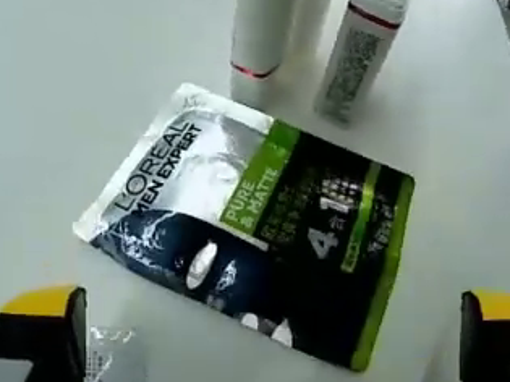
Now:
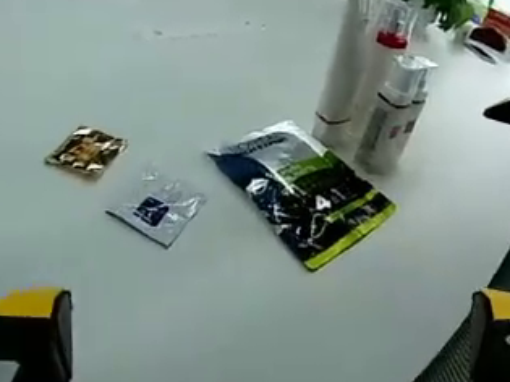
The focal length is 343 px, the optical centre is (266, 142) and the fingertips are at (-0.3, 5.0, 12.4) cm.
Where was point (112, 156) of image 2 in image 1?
out of view
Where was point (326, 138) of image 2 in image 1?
[260, 98]
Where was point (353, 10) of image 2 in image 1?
out of view
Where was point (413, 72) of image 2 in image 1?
out of view
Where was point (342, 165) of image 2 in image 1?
[305, 139]
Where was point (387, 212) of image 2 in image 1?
[406, 194]
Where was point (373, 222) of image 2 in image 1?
[398, 225]
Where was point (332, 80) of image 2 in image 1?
out of view
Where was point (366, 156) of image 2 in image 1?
[340, 107]
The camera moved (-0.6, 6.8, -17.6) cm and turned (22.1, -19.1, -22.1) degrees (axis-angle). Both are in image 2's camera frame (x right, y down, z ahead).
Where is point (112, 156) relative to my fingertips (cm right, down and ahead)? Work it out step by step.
Match in image 1: out of view, so can't triangulate
Depth by eye ≈ 30.2 cm
Right of the camera ≈ -14.6 cm
Down from the camera ≈ 1.3 cm
From the fingertips = (right, down, depth) − fingertips = (-14.6, 1.3, 30.2) − (-0.3, 5.0, 12.4) = (-14.3, -3.7, 17.8) cm
If I closed now, would that point be between the fingertips? no
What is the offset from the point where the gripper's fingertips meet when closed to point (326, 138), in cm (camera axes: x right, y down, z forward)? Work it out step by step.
Match in image 1: (260, 98)
Lens distortion: small
With the camera's turn undone = (260, 98) rotated by (-22.1, 19.1, 22.1) degrees = (370, 257)
Parallax in y = 257 − 138 = 119 px
Pixels from centre = 257 − 142 = 115 px
Depth = (focal length × move down − pixels from centre × move ahead) / parallax = (343 × 6.8 − 115 × (-17.6)) / 119 = (2332.4 − (-2024)) / 119 = 4356.4 / 119 = 36.6 cm
Right of the camera = (x − centre x) × depth / focal length = (326 − 266) × 36.6 / 343 = 6.4 cm
Down from the camera = (y − centre y) × depth / focal length = (138 − 142) × 36.6 / 343 = -0.4 cm
From the fingertips = (right, down, depth) − fingertips = (6.4, -0.4, 36.6) − (-0.3, 5.0, 12.4) = (6.7, -5.4, 24.2) cm
If I closed now, would that point be between the fingertips? no
